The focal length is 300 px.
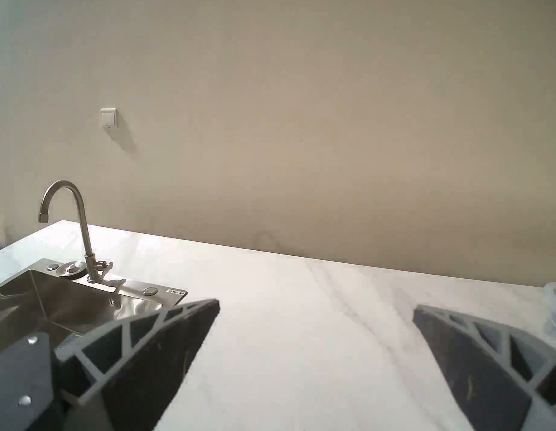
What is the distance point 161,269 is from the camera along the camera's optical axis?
0.862 meters

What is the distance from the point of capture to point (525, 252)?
100.3 cm

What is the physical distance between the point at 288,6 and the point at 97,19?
0.802 meters

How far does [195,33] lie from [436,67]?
85.4 centimetres

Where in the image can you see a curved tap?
(83, 228)

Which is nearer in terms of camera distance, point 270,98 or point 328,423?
point 328,423

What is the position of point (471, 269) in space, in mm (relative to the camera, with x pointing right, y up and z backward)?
(781, -218, -1078)

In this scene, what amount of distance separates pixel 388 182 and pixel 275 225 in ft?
1.582

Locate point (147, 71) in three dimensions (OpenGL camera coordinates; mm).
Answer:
(-513, 557, -1130)

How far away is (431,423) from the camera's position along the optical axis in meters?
0.409

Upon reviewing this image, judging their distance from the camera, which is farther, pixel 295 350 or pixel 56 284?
pixel 56 284

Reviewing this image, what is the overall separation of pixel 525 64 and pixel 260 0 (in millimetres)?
931

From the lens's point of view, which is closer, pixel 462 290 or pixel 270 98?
pixel 462 290

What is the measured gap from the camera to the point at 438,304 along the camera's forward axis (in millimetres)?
710

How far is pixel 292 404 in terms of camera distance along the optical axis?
46.3 centimetres

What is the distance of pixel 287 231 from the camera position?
3.997ft

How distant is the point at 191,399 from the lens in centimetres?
47.2

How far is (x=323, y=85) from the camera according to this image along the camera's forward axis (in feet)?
3.287
